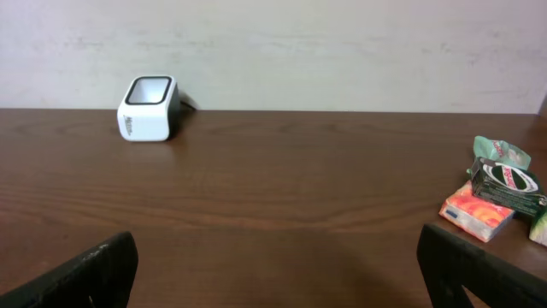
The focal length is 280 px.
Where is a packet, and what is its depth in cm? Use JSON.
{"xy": [479, 216], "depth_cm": 30.0}
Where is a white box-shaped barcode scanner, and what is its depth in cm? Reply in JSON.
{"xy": [149, 110], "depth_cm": 46.6}
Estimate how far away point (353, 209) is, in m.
0.349
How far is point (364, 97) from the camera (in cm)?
59.2
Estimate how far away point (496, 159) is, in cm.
39.2
